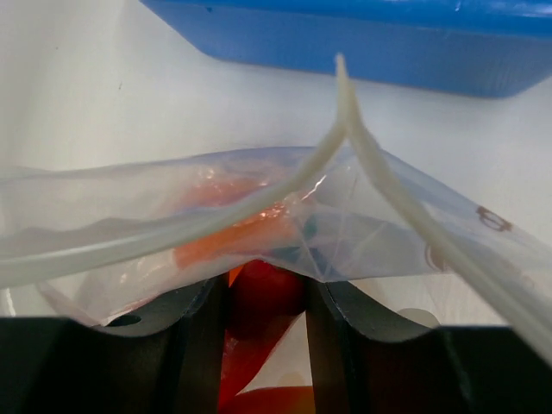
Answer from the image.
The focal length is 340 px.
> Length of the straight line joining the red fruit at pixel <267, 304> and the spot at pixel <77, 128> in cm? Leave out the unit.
27.3
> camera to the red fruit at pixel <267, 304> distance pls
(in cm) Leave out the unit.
12.5
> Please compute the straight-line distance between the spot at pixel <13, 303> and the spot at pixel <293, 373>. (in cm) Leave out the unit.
22.9
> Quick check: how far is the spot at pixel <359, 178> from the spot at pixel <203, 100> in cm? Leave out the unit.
14.3
